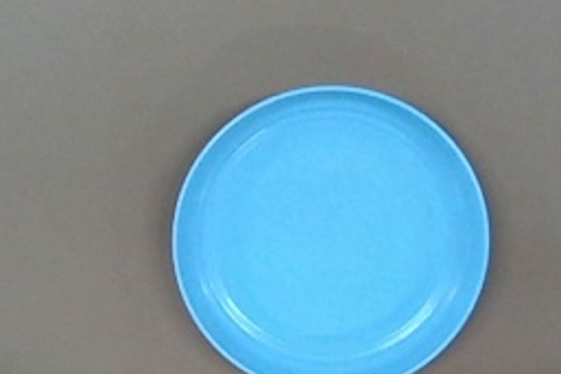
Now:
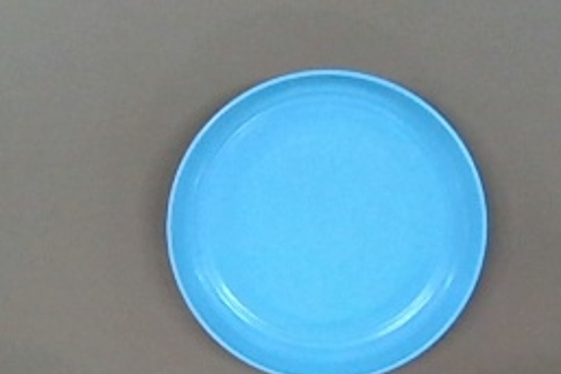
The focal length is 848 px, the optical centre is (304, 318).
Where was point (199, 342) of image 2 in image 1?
[203, 353]
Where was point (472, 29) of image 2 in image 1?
[475, 46]
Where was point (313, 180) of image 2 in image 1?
[317, 194]
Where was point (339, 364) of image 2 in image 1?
out of view
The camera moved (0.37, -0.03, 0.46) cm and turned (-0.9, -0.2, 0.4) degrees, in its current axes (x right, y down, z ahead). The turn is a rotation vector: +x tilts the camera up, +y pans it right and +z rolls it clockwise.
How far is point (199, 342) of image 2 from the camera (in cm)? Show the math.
Same point in image 1: (203, 353)
Lens distortion: small
Corrected for the turn = (203, 353) rotated by (0.9, 0.2, -0.4) degrees = (206, 340)
Parallax in x = 206 - 199 = 7 px, too small to triangulate
Depth: about 57.8 cm
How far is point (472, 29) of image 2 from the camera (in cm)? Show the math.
Same point in image 1: (475, 46)
Lens distortion: small
Corrected for the turn = (475, 46) rotated by (0.9, 0.2, -0.4) degrees = (477, 30)
Parallax in x = 477 - 472 = 5 px, too small to triangulate
Depth: about 50.9 cm
